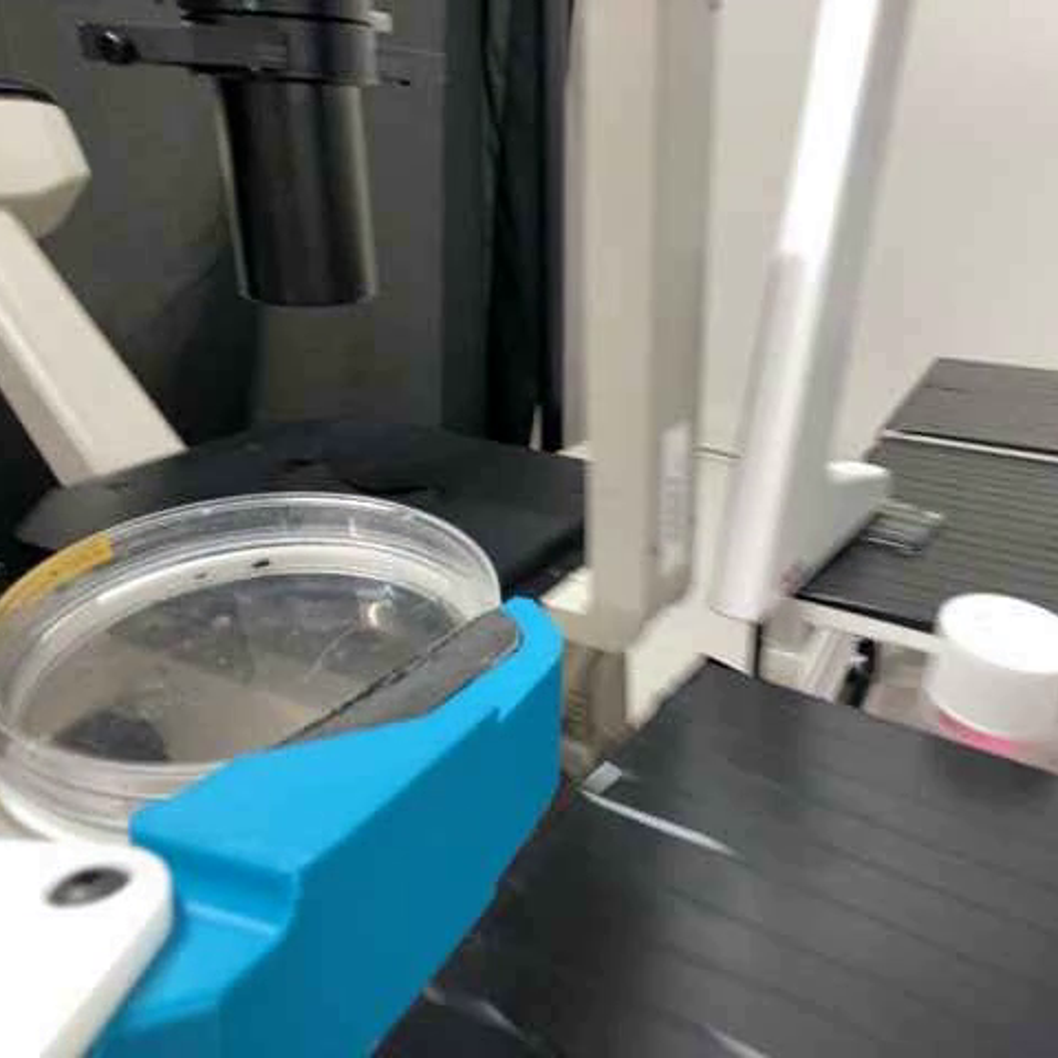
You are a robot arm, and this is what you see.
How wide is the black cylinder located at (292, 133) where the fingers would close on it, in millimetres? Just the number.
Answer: 44
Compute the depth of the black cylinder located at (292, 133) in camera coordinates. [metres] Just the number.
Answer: 0.322
